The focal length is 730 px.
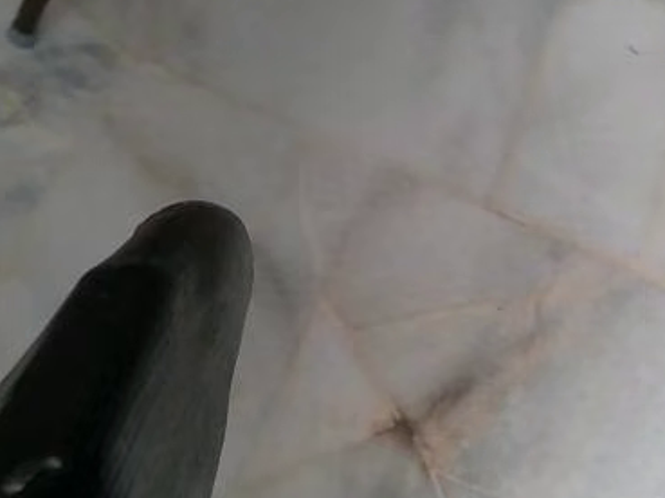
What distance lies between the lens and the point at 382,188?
69.8 centimetres

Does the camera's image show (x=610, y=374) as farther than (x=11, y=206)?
No

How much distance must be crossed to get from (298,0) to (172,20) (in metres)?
0.14

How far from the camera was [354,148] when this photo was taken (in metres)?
0.71

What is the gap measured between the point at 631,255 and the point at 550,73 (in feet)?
0.63

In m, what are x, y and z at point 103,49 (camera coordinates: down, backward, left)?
(-0.218, -0.824, 0.249)

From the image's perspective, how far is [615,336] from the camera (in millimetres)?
632

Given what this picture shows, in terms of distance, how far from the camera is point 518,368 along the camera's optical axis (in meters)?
0.64

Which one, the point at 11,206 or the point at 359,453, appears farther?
the point at 11,206

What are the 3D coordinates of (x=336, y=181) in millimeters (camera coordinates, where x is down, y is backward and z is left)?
(-65, -709, -5)

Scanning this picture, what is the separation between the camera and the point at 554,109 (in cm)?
67.9

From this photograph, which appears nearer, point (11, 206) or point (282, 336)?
point (282, 336)

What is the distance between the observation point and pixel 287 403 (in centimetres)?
67.7

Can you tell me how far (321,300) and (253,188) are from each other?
0.13m

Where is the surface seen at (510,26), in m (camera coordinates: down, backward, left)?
(-0.222, -0.705, -0.178)

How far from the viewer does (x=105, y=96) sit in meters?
0.81

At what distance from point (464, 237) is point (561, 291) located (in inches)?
4.03

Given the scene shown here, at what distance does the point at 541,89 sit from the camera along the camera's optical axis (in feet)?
2.25

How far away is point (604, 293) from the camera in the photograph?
2.100 ft

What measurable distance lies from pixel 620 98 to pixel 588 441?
322mm

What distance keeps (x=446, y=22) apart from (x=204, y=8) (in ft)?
0.89
